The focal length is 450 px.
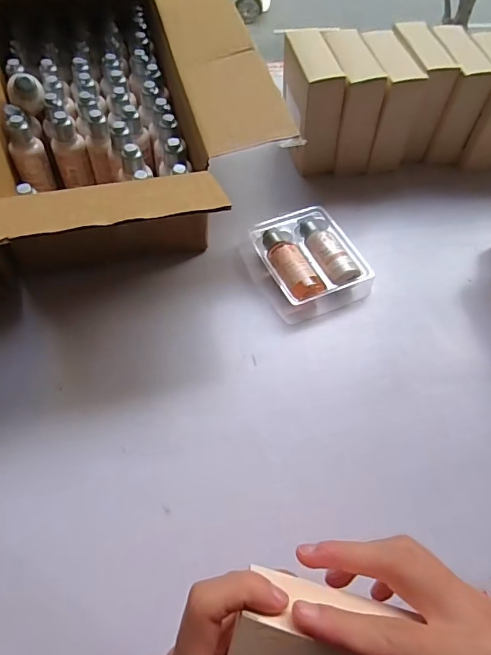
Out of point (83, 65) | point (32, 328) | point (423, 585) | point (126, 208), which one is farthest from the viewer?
point (83, 65)

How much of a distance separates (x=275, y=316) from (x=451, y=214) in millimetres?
248

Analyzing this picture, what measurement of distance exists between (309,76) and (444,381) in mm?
292

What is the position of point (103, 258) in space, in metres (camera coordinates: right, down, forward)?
(-0.121, -0.059, 0.386)

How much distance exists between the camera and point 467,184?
51.9 centimetres

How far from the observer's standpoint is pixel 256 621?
0.611 ft

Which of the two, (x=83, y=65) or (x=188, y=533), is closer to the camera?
(x=188, y=533)

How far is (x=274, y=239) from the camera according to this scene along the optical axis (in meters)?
0.413

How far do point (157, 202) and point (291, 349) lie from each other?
0.161 metres

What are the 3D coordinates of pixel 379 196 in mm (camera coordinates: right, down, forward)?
(148, -145, 498)

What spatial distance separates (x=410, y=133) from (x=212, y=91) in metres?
0.212

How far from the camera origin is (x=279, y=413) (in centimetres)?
34.6

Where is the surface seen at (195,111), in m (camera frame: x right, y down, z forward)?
(-0.041, -0.180, 0.375)

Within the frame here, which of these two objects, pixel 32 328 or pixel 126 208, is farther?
pixel 32 328

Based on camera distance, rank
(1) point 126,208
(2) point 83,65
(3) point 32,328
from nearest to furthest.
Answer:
(1) point 126,208, (3) point 32,328, (2) point 83,65

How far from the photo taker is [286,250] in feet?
1.296

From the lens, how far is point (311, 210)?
16.92 inches

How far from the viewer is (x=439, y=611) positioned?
196 millimetres

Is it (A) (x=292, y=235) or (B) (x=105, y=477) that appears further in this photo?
(A) (x=292, y=235)

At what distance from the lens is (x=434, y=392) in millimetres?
354

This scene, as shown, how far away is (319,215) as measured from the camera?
16.97 inches

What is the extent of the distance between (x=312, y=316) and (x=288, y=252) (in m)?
0.061

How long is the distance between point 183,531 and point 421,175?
45.1cm
